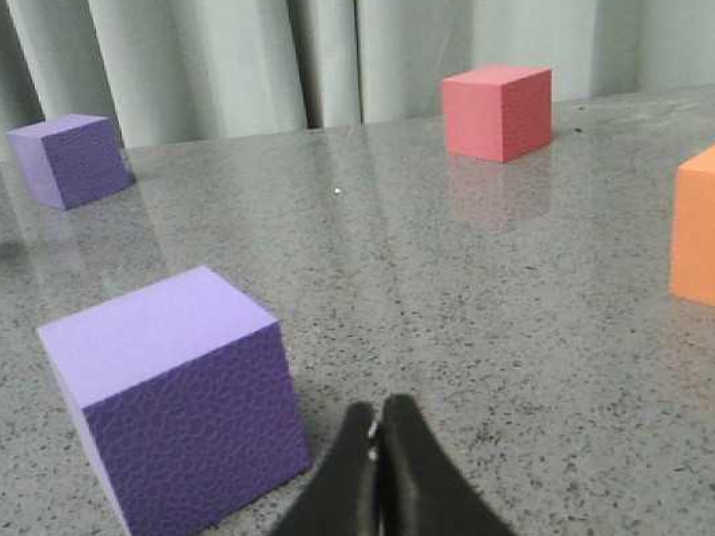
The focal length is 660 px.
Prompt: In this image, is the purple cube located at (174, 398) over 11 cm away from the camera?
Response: Yes

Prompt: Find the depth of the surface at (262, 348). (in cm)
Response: 20.7 cm

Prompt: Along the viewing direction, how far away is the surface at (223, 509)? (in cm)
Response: 21.7 cm

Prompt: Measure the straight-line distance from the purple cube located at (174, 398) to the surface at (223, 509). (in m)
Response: 0.048 m

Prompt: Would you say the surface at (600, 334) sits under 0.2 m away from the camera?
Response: No

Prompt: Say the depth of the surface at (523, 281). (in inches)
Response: 13.2 in

